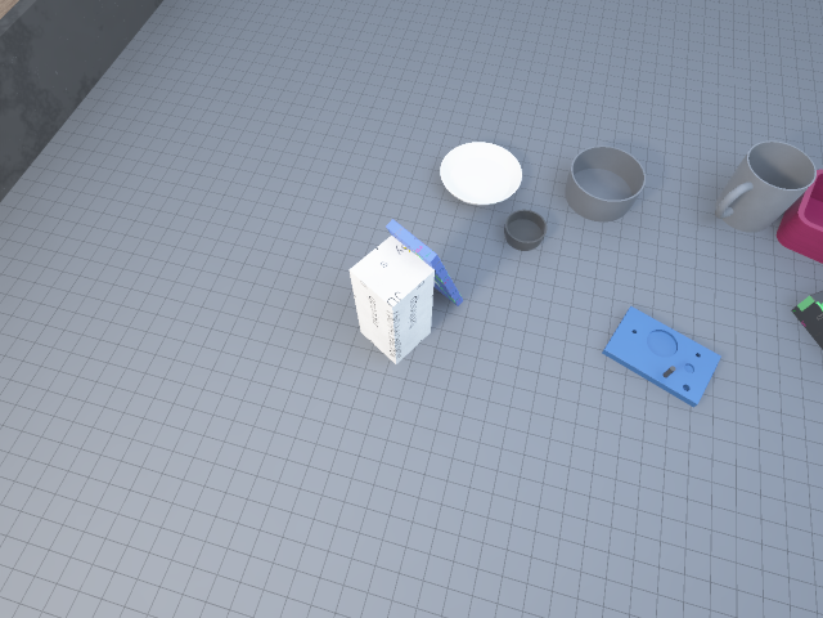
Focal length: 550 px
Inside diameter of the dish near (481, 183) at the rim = 0.099 m
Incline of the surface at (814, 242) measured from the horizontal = 90 deg
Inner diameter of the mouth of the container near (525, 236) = 0.045 m
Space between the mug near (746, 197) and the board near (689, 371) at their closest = 0.157 m
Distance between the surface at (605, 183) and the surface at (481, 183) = 0.156 m
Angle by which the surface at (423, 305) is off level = 90 deg
